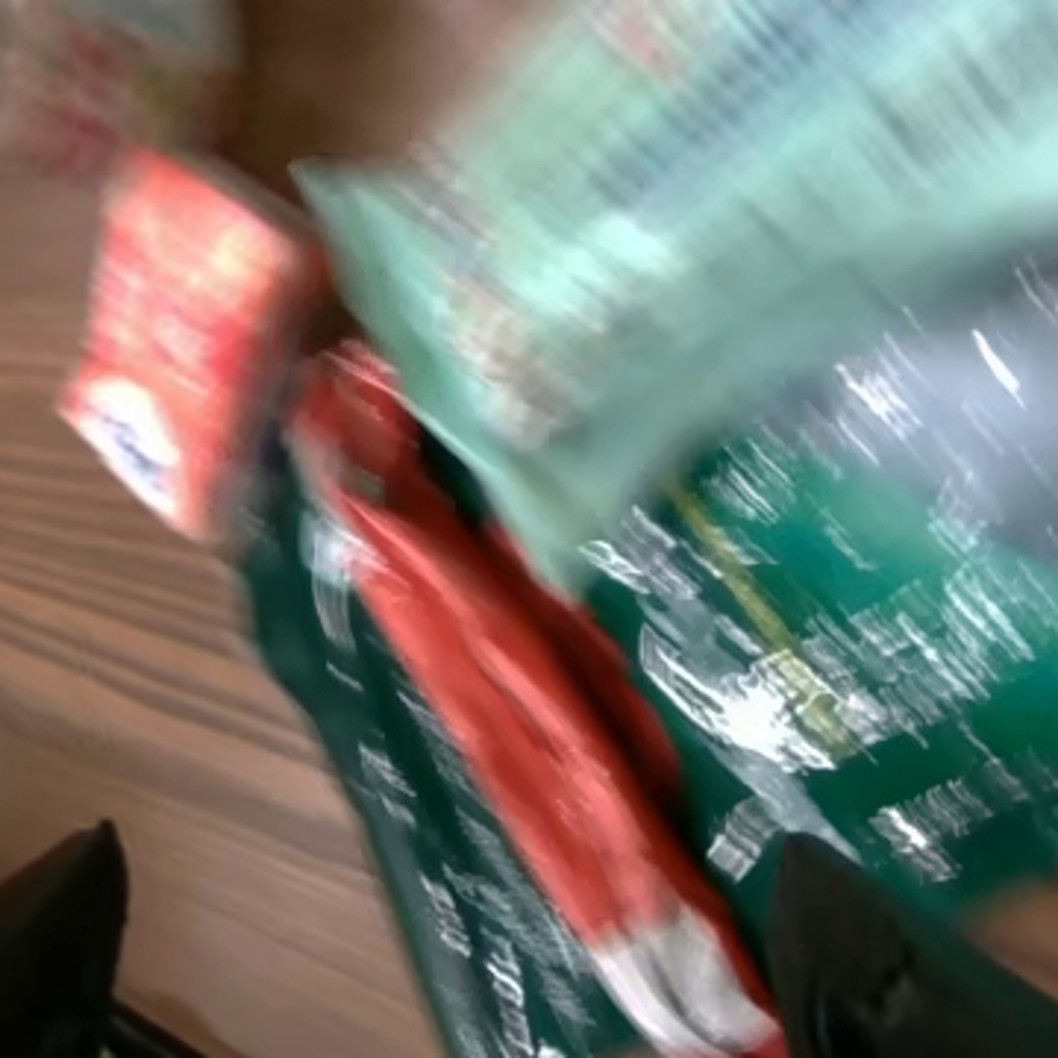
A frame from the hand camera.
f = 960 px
The object referred to as the red packet at (x=204, y=265) is roughly 7.7 cm long.
In camera coordinates, the red packet at (x=204, y=265) has a depth of 20.0 cm.
